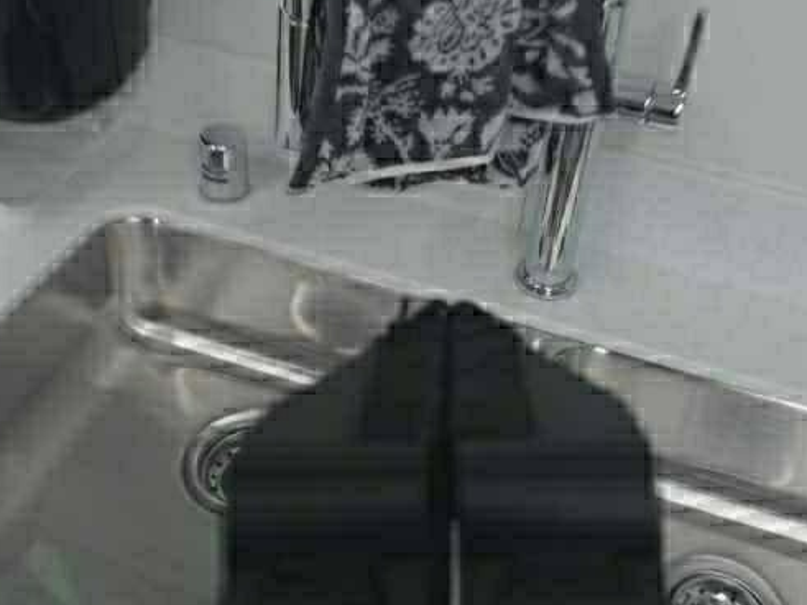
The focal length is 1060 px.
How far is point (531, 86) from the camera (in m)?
0.652
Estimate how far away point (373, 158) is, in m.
0.635
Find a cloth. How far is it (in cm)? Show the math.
Position in the image: (438, 51)
Endpoints: (319, 66), (608, 70)
Apparent size = √((608 - 319)² + (70 - 66)²) = 289 px
Real size ≈ 17.3 cm
Distance from the camera = focal length × real size / apparent size = 1060 × 17.3 / 289 = 63.5 cm
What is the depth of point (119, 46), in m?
0.759
